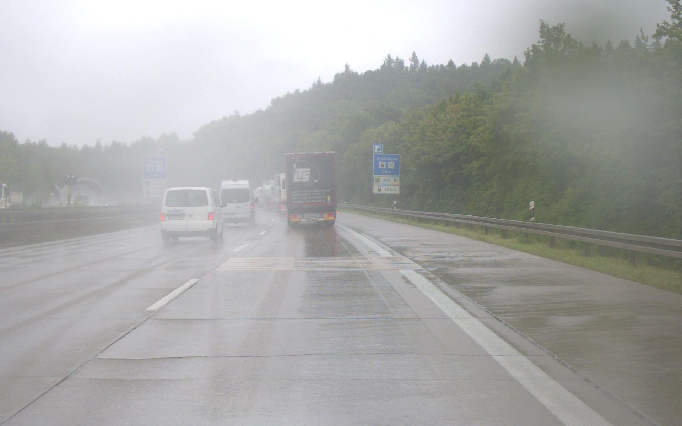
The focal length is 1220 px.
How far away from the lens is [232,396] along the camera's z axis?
9.32 m

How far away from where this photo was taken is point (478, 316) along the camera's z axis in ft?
50.8

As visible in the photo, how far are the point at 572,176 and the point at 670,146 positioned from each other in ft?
46.4

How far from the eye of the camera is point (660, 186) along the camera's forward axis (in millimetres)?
37191

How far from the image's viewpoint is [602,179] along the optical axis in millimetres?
40689

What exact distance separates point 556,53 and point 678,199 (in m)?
27.4

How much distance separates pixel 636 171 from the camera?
4120 cm

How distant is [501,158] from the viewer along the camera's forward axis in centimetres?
7028

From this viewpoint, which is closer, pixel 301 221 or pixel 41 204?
pixel 41 204

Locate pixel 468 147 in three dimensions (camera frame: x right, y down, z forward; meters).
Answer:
(8.17, -3.81, 76.48)

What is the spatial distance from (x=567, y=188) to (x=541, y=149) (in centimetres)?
454

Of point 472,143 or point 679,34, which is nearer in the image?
point 679,34

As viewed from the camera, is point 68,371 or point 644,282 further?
point 644,282

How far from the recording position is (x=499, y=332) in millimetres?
13460

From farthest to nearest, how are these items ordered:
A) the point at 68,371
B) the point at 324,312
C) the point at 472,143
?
the point at 472,143
the point at 324,312
the point at 68,371

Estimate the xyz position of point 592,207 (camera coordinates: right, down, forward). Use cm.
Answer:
(944, -3, 4534)

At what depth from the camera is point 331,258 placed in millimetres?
62410

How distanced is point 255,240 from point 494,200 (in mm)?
15864

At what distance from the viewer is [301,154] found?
62126 mm

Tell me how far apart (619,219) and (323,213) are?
2368 centimetres

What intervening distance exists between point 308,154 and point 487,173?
1320 centimetres

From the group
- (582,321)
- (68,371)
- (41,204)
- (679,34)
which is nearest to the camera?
(68,371)

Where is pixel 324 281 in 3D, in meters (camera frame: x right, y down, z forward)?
(-0.72, 3.70, 62.27)
